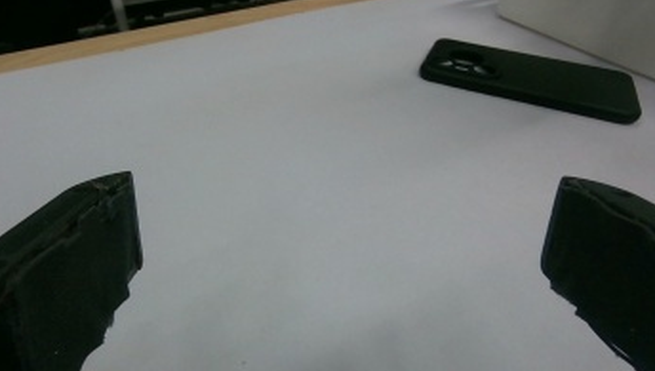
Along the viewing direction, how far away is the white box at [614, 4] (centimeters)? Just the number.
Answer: 36.9
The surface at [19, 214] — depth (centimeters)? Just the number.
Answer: 21.6
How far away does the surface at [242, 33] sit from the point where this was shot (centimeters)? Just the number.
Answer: 41.3
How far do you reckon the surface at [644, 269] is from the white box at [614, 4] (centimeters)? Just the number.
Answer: 39.5
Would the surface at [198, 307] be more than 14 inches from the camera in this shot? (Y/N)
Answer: N
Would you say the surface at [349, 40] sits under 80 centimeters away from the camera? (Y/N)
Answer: Y
